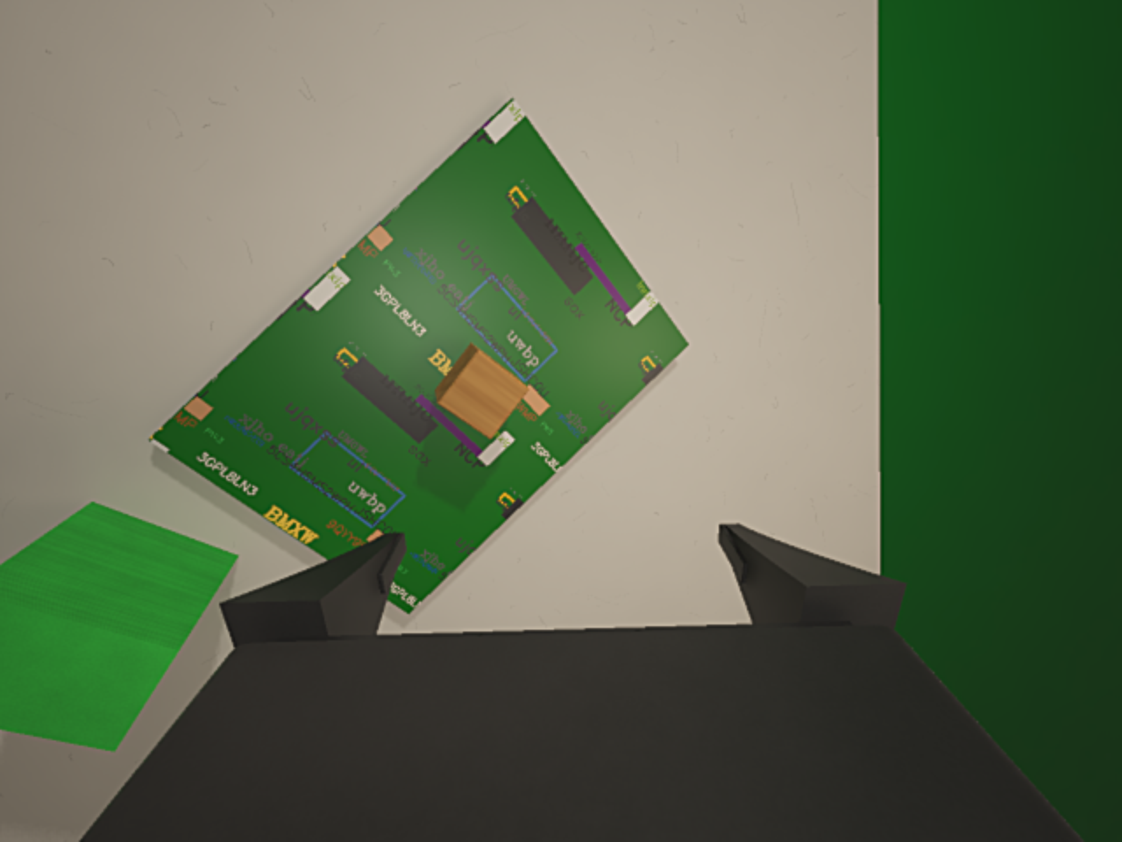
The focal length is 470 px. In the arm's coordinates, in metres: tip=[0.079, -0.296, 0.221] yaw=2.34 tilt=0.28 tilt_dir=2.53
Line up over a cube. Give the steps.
Cube: at (481, 392)
Where the gripper would land: (500, 430)
Error right in the image ≈ -0.013 m
Error up in the image ≈ 0.031 m
Image right, in the arm's axes = (cos(yaw), sin(yaw)) = (cos(2.34), sin(2.34)) = (-0.696, 0.718)
Image up, in the arm's axes = (-sin(yaw), cos(yaw)) = (-0.718, -0.696)
Move = error right * image right + error up * image up = -0.013 * (-0.696, 0.718) + 0.031 * (-0.718, -0.696) = (-0.013, -0.031) m
Target = tip + move = (0.079, -0.296) + (-0.013, -0.031) = (0.066, -0.327) m
Length of the move = sqrt((-0.013)^2 + (-0.031)^2) = 0.034 m
Lined up to begin with (within 0.02 m)? 0.034 >= 0.02, so no
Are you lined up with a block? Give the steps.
Block: at (97, 623)
Where the gripper would land: (500, 430)
Error right in the image ≈ -0.169 m
Error up in the image ≈ -0.038 m
Image right, in the arm's axes = (cos(yaw), sin(yaw)) = (cos(2.34), sin(2.34)) = (-0.696, 0.718)
Image up, in the arm's axes = (-sin(yaw), cos(yaw)) = (-0.718, -0.696)
Move = error right * image right + error up * image up = -0.169 * (-0.696, 0.718) + (-0.038) * (-0.718, -0.696) = (0.145, -0.095) m
Target = tip + move = (0.079, -0.296) + (0.145, -0.095) = (0.224, -0.391) m
Length of the move = sqrt(0.145^2 + (-0.095)^2) = 0.173 m
Lined up (within 0.02 m)? 0.173 >= 0.02, so no
